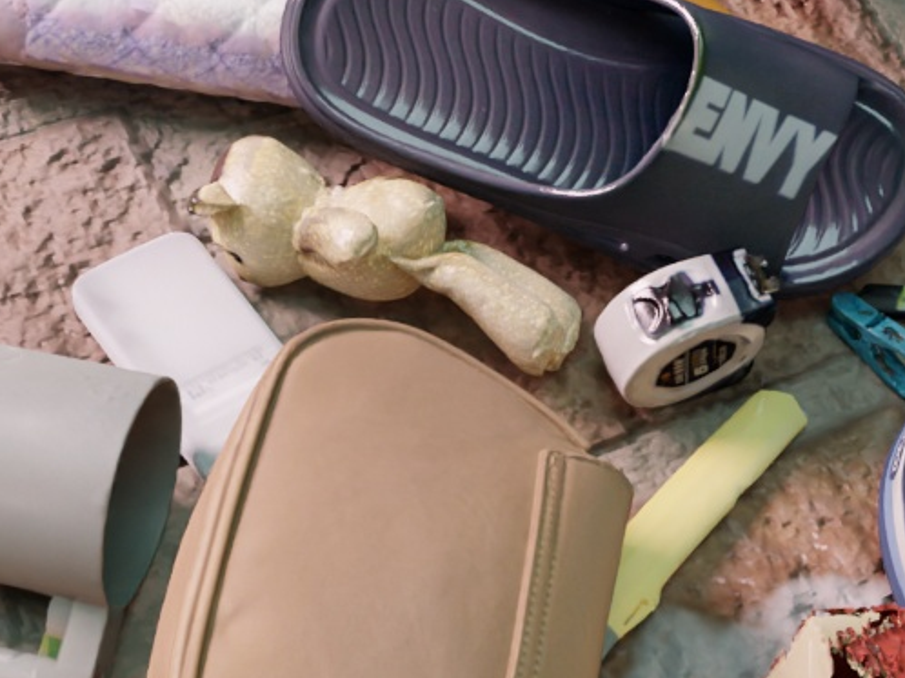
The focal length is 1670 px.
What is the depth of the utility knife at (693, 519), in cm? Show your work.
Edges: (798, 404), (604, 640)
Real size across the line of sight ≈ 11.9 cm
Apparent size = √((798 - 604)² + (640 - 404)²) = 306 px
Depth = focal length × real size / apparent size = 1670 × 11.9 / 306 = 64.9 cm
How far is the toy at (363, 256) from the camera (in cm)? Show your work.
Edges: (192, 196), (581, 323)
Real size across the line of sight ≈ 16.2 cm
Apparent size = √((581 - 192)² + (323 - 196)²) = 409 px
Depth = focal length × real size / apparent size = 1670 × 16.2 / 409 = 66.1 cm
